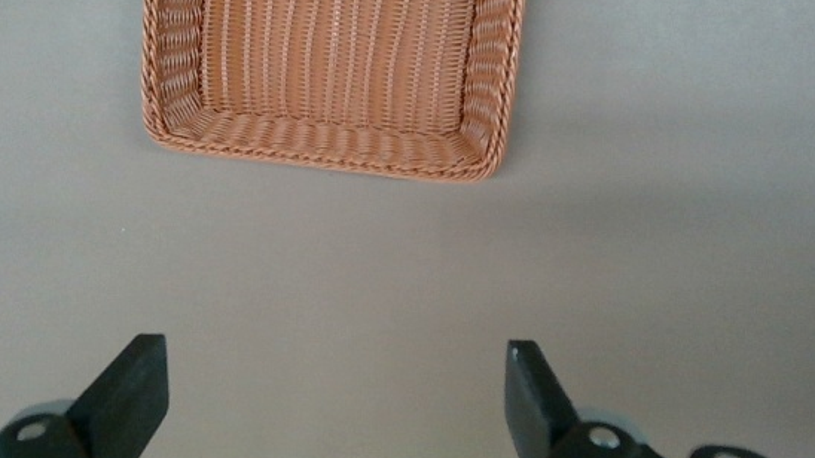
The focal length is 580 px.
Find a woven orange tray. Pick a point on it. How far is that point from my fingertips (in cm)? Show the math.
Where the fingertips would meet: pixel (337, 371), depth ~ 16.4 cm
Woven orange tray: pixel (336, 31), depth ~ 58.4 cm
Ahead = object depth - fingertip depth = 58.4 - 16.4 = 42.0 cm
Right of the fingertips ~ -2.7 cm
Down from the fingertips ~ -18.5 cm
Distance = sqrt(ahead**2 + right**2 + down**2) = sqrt(42.0**2 + (-2.7)**2 + (-18.5)**2) = 46.0 cm
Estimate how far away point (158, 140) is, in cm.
54.8
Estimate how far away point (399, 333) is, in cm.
64.0
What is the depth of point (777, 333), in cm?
62.9
